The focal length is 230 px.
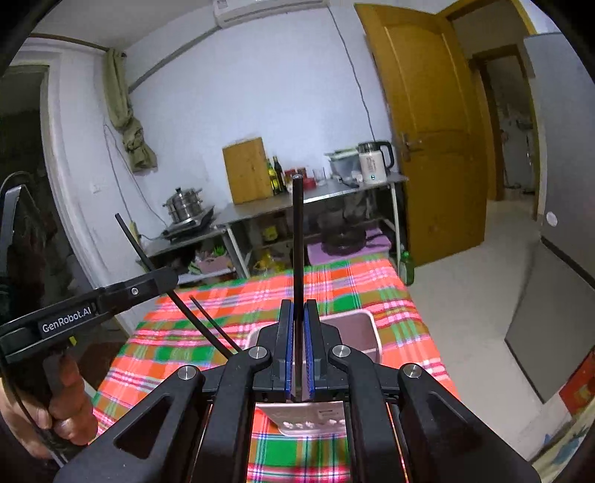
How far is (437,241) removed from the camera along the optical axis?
4.808ft

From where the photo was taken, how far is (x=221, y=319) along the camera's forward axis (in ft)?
1.700

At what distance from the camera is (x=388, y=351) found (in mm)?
320

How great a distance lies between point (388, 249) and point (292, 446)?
1296 millimetres

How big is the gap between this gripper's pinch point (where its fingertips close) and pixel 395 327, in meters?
0.303

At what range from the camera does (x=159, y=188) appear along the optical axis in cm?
158.0

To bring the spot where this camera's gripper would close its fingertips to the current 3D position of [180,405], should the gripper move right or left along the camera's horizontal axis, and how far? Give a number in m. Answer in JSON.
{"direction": "left", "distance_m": 0.035}

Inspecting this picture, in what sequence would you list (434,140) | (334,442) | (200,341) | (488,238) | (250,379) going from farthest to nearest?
1. (488,238)
2. (434,140)
3. (200,341)
4. (334,442)
5. (250,379)

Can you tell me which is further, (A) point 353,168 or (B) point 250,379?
(A) point 353,168

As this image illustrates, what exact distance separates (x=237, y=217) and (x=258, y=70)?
109.3 centimetres

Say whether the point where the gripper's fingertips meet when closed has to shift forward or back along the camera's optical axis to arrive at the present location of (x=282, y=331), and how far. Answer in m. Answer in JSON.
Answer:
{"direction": "back", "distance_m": 0.039}

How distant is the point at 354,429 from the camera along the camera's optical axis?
1.81 inches

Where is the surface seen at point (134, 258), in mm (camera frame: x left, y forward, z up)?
(1094, 1284, -64)

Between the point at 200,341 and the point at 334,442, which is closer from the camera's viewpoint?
the point at 334,442

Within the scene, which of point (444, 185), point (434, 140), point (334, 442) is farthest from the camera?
point (444, 185)

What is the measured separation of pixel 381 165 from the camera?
1.152m

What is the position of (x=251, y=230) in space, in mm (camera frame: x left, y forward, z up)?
(305, 1595, 136)

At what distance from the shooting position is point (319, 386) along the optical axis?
66mm

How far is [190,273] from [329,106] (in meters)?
1.515

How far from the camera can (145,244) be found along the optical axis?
1.409 m

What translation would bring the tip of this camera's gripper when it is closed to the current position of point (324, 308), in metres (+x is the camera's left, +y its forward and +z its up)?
(-0.059, 0.328, -0.085)

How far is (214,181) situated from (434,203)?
159.4 centimetres

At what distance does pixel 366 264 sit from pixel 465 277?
49.18 inches

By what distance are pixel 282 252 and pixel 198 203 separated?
72.1 cm

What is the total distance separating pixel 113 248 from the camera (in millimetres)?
1108

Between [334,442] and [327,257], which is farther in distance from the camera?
[327,257]

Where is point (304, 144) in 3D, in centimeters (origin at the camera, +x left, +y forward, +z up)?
(-6.4, 150.4, 74.2)
